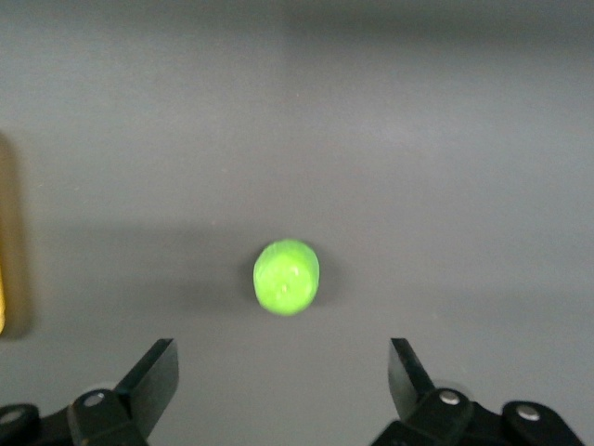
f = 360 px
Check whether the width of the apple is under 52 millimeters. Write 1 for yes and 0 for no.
0
